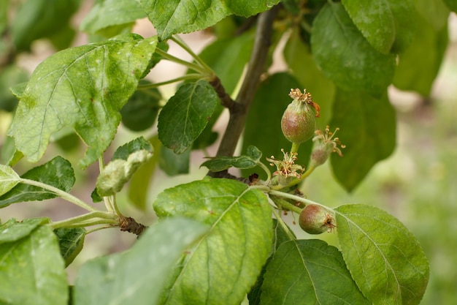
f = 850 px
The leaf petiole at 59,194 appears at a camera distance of 33.2 centimeters.
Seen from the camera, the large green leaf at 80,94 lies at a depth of 30.7 centimeters.
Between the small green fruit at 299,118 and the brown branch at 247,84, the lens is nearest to the small green fruit.
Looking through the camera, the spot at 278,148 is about 45.8 centimeters away.
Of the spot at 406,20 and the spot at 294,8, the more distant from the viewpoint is the spot at 294,8.
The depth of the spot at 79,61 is 31.5 centimeters.
